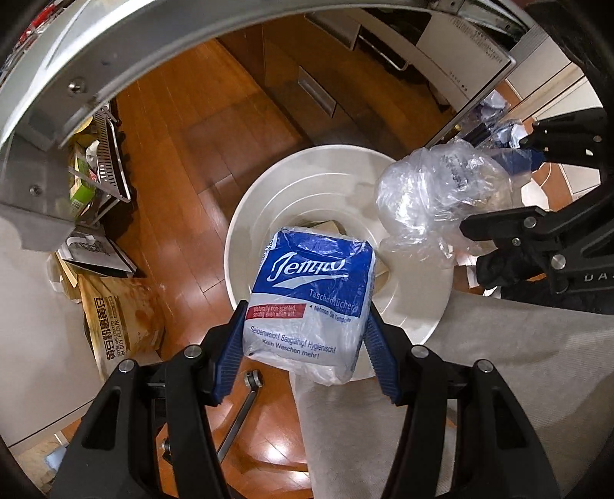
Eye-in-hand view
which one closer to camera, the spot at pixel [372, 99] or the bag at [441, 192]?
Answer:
the bag at [441, 192]
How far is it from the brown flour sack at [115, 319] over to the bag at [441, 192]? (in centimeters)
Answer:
67.8 cm
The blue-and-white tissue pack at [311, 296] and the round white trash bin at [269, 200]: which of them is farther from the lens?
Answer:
the round white trash bin
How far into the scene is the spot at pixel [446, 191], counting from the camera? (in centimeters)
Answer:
11.2 cm
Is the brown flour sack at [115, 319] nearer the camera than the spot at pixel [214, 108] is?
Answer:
yes
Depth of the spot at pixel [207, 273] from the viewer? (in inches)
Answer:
28.4 in
